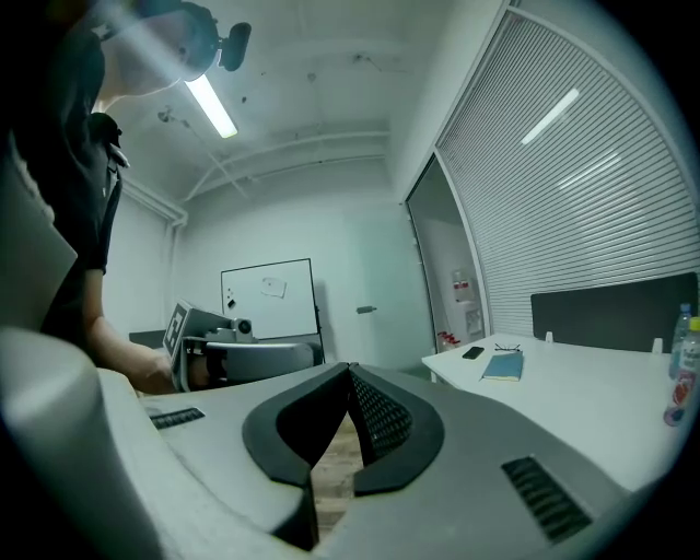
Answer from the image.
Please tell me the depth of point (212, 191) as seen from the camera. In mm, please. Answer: Roughly 2257 mm
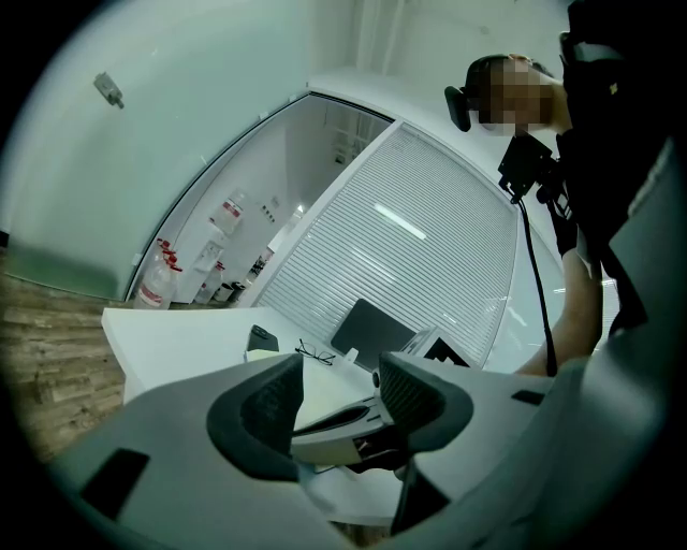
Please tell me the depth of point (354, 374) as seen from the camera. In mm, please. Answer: Roughly 497 mm
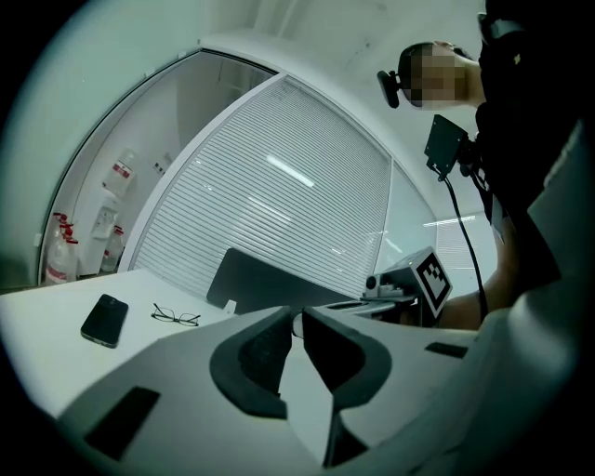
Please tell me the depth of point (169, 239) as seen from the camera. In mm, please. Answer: Roughly 472 mm
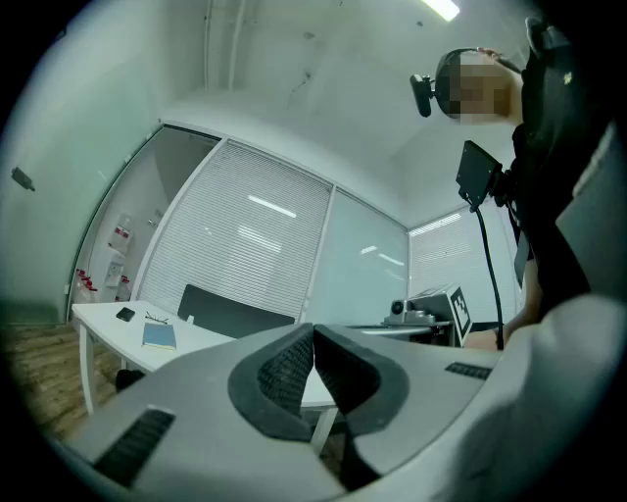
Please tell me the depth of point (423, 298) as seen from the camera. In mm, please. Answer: Roughly 151 mm
